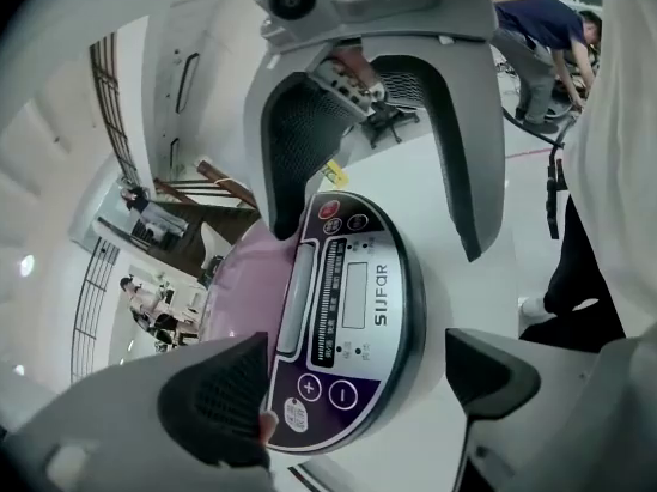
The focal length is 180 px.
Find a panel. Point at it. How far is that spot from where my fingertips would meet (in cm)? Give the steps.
Where the fingertips would meet: at (366, 328), depth: about 11.0 cm
Panel: at (352, 304), depth: about 9.9 cm
Forward = object depth - fingertip depth = 9.9 - 11.0 = -1.1 cm
Right of the fingertips: about -0.9 cm
Down from the fingertips: about -2.0 cm
Total distance = sqrt(forward^2 + right^2 + down^2) = sqrt((-1.1)^2 + (-0.9)^2 + (-2.0)^2) = 2.5 cm
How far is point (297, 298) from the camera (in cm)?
11.1
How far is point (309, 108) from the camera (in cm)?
11.0
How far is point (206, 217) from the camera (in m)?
3.027
